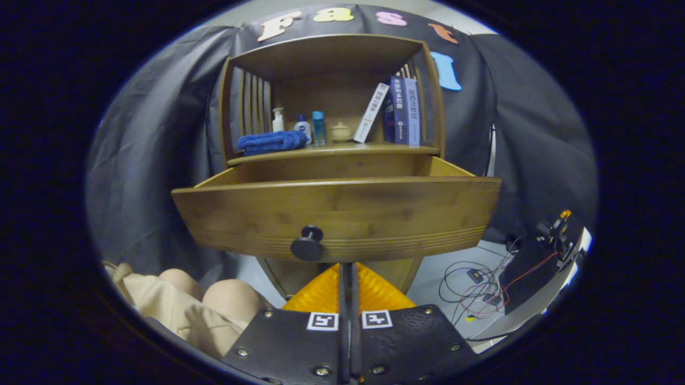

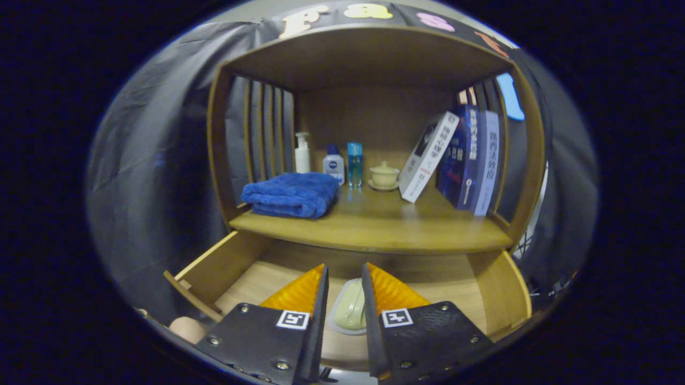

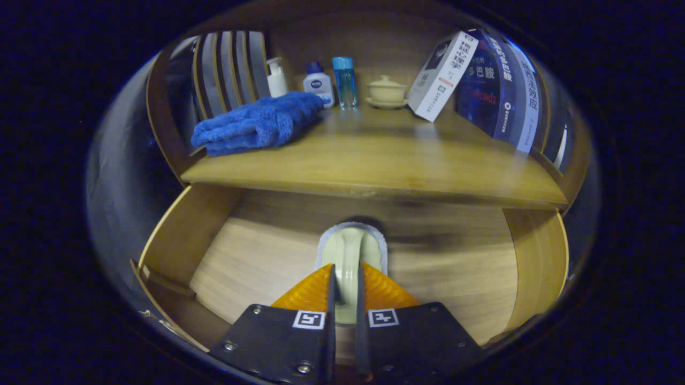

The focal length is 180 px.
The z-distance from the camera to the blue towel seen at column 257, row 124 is 15.3 cm.
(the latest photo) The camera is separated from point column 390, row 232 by 23.1 cm.
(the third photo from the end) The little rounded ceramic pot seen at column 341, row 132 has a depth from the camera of 55.9 cm.
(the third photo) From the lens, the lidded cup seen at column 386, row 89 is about 24.1 cm away.
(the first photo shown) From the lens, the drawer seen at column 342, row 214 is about 20.8 cm away.
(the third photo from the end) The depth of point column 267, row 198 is 19.8 cm.
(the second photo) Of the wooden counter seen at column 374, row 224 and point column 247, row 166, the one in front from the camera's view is the wooden counter seen at column 374, row 224.
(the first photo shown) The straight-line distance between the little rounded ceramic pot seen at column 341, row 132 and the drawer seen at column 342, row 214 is 45.2 cm.
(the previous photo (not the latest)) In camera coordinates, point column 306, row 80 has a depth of 37.3 cm.
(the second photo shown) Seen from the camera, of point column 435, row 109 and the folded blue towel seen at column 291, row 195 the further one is point column 435, row 109.
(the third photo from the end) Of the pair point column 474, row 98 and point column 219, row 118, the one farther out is point column 474, row 98.
